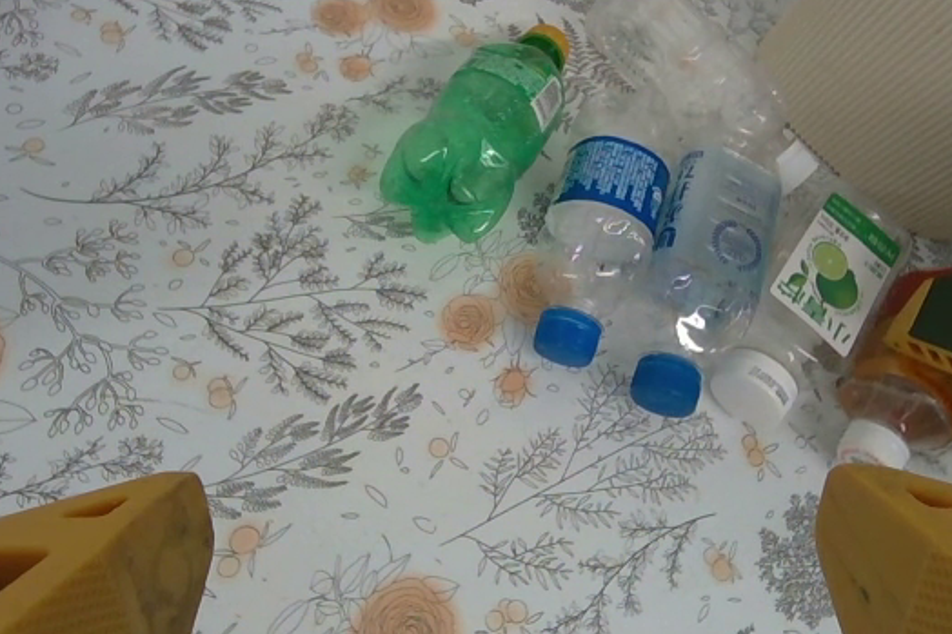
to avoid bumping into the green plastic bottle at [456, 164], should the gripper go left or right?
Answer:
right
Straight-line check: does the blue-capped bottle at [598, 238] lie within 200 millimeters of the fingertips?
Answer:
no
